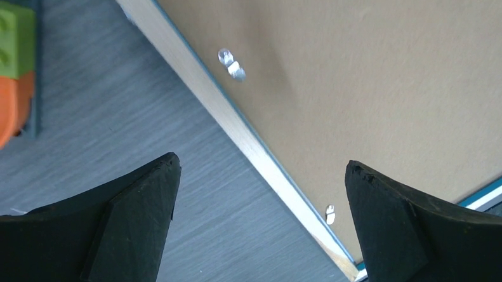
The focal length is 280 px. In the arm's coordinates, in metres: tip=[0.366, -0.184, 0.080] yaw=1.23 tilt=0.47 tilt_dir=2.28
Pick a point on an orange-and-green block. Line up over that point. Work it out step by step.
Orange-and-green block: pixel (13, 60)
Where the gripper would land: (244, 121)
Gap right in the image: about -0.110 m
Gap up in the image: about 0.056 m
Image right, in the arm's axes = (cos(yaw), sin(yaw)) = (cos(1.23), sin(1.23)) = (0.334, 0.942)
Image up, in the arm's axes = (-sin(yaw), cos(yaw)) = (-0.942, 0.334)
Move = gap right * image right + gap up * image up = -0.110 * (0.334, 0.942) + 0.056 * (-0.942, 0.334) = (-0.089, -0.085) m
New position = tip + move = (0.366, -0.184) + (-0.089, -0.085) = (0.277, -0.269) m
Length of the move = sqrt((-0.089)^2 + (-0.085)^2) = 0.123 m
Lined up before moving (within 0.02 m)? 0.123 >= 0.02, so no
